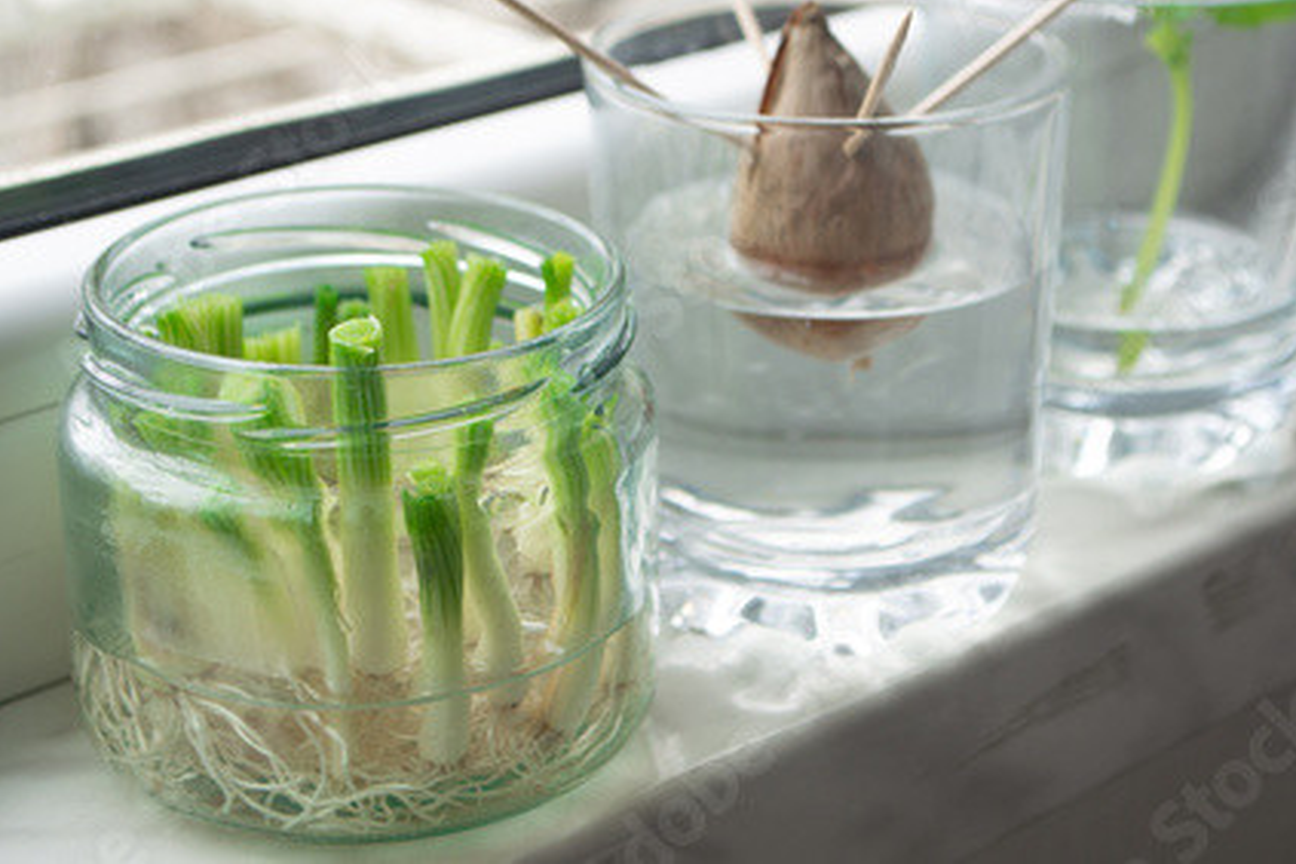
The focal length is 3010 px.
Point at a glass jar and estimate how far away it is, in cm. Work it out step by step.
Pixel: (356, 519)
Endpoints: (338, 188), (381, 837)
Span in the image = √((381 − 338)² + (837 − 188)²) = 650 px
Actual span ≈ 8.8 cm
Distance from the camera = focal length × actual span / span in the image = 3010 × 8.8 / 650 = 40.8 cm
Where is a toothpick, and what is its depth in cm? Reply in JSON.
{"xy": [1043, 16], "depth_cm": 43.6}
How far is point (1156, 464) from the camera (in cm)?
50.7
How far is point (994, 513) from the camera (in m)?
0.461
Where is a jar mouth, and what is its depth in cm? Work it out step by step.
Pixel: (329, 252)
Endpoints: (90, 271), (611, 246)
Span in the image = √((611 − 90)² + (271 − 246)²) = 522 px
Actual span ≈ 7.7 cm
Distance from the camera = focal length × actual span / span in the image = 3010 × 7.7 / 522 = 44.4 cm
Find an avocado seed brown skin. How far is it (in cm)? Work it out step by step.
Pixel: (828, 197)
Endpoints: (807, 4), (847, 360)
Span in the image = √((847 − 807)² + (360 − 4)²) = 358 px
Actual span ≈ 5.1 cm
Distance from the camera = focal length × actual span / span in the image = 3010 × 5.1 / 358 = 42.9 cm
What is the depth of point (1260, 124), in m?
0.505
